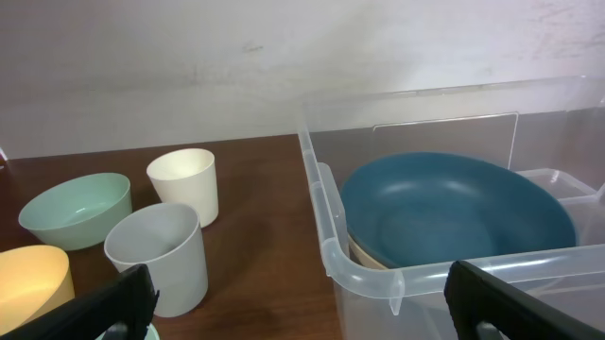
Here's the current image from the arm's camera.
distance from camera to the spot at (84,49), in cm? Answer in a sentence.

By my estimate, the spot at (84,49) is 52.0 cm from the camera.

I'd like to know which is nearer the camera: the spot at (364,56) or the spot at (132,297). Answer in a sentence.

Weighing the spot at (364,56) against the spot at (132,297) for camera distance, the nearer is the spot at (132,297).

Estimate how far the spot at (132,297) lies from the spot at (84,49) in the physical scene. [cm] Answer in a sentence.

From the spot at (84,49) to the spot at (132,297) it is 59.8 cm.

Can you estimate how far the spot at (157,30) is from the spot at (528,122), in cm? Answer in a sentence.

The Euclidean distance from the spot at (528,122) to the spot at (157,30) measures 57.9 cm.

depth of the spot at (364,85)
[cm] Answer in a sentence.

The distance from the camera to the spot at (364,85) comes out to 58.5 cm.

Work out how far the spot at (157,30) is from the camera's viewpoint. [cm] Answer in a sentence.

The distance from the camera to the spot at (157,30) comes out to 51.3 cm.

